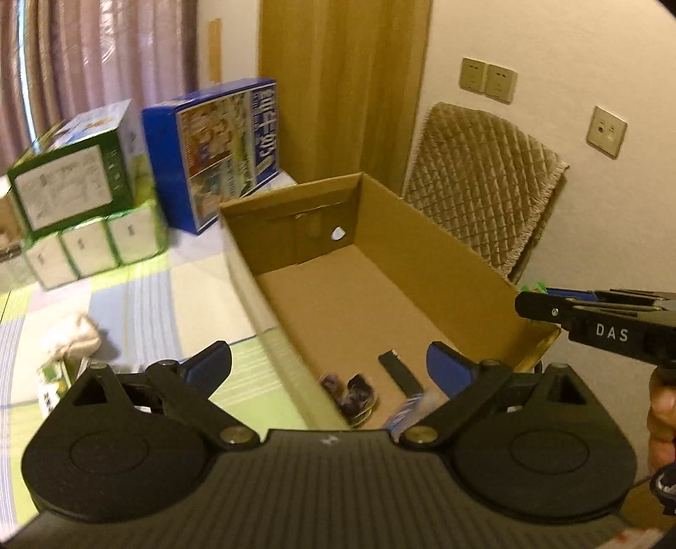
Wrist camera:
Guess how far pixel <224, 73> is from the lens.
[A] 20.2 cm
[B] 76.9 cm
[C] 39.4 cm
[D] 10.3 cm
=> B
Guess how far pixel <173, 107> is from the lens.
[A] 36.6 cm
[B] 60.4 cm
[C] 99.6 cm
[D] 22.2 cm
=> A
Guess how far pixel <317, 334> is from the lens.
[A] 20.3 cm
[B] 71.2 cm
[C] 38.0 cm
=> C
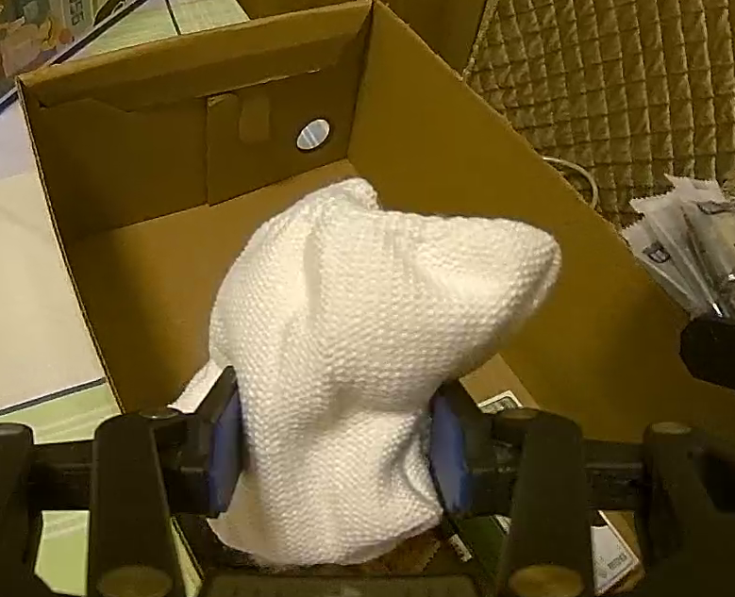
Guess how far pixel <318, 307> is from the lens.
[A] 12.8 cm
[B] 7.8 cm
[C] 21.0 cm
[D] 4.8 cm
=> A
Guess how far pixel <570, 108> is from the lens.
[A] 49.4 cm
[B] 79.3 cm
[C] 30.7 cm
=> B
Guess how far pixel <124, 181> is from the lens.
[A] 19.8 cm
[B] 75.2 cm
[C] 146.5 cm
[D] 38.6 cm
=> D
